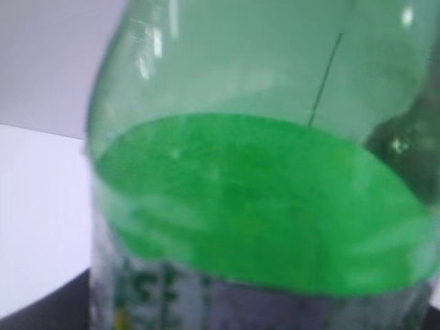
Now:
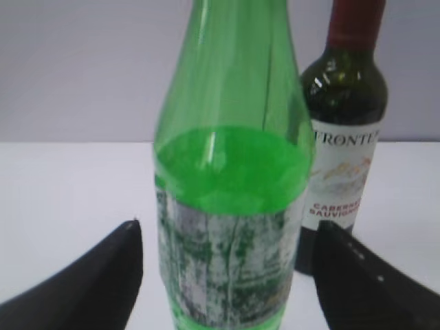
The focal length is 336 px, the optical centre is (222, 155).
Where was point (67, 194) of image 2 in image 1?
[60, 205]
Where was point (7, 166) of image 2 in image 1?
[2, 160]
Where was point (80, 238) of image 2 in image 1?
[62, 264]
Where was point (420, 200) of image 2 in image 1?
out of view
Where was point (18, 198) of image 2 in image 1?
[4, 200]
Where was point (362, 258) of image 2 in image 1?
on the gripper
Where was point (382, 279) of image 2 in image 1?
on the gripper
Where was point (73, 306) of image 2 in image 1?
on the gripper
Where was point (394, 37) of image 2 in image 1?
out of view
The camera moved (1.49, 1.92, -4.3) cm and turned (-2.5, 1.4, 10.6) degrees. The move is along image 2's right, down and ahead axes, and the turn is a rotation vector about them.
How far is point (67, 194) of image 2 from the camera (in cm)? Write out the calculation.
In image 1: (60, 205)
Lens distortion: small
With the camera's turn undone = (60, 205) rotated by (2.5, -1.4, -10.6) degrees = (62, 220)
Shift in y = 220 - 194 = 26 px
Pixels from centre = 220 - 155 = 65 px
Depth = (focal length × move down - pixels from centre × move ahead) / shift = (336 × 1.92 - 65 × (-4.3)) / 26 = (645.12 - (-279.5)) / 26 = 924.62 / 26 = 35.6 cm
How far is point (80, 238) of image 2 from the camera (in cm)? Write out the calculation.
In image 1: (62, 264)
Lens distortion: small
With the camera's turn undone = (62, 264) rotated by (2.5, -1.4, -10.6) degrees = (76, 277)
Shift in y = 277 - 238 = 39 px
Pixels from centre = 277 - 155 = 122 px
Depth = (focal length × move down - pixels from centre × move ahead) / shift = (336 × 1.92 - 122 × (-4.3)) / 39 = (645.12 - (-524.6)) / 39 = 1169.72 / 39 = 30.0 cm
